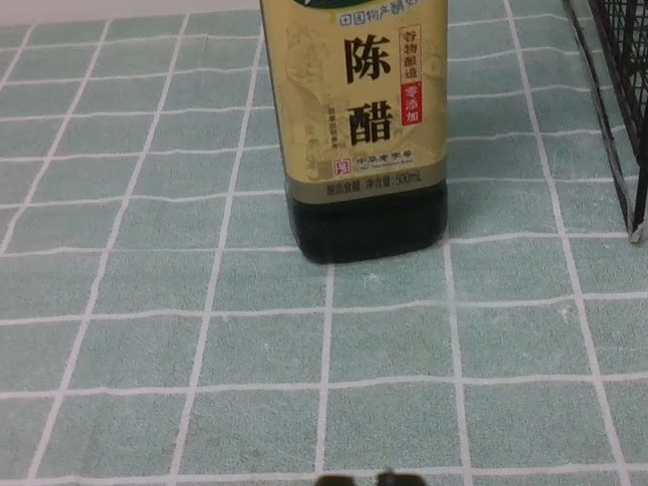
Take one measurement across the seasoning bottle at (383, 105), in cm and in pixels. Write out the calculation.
Real size ≈ 6.2 cm
Edges: (275, 105), (445, 105)
Size in pixels = 445 − 275 = 170 px
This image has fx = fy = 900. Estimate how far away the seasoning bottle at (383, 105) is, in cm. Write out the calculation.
Depth = focal length × real size ÷ size in pixels = 900 × 6.2 ÷ 170 = 32.8 cm
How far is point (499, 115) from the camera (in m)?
0.449
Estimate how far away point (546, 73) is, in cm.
47.7
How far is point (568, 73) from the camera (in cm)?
47.5
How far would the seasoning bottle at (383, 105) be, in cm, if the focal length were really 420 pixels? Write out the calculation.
Depth = focal length × real size ÷ size in pixels = 420 × 6.2 ÷ 170 = 15.3 cm
